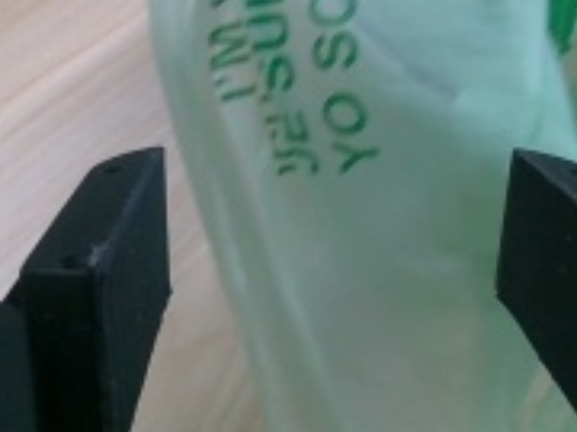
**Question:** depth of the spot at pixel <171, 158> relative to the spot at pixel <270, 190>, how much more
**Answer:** 15.4 centimetres farther.

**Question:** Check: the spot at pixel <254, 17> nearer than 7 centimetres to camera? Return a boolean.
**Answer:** false

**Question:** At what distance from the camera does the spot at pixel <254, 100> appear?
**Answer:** Close to 12.9 centimetres.

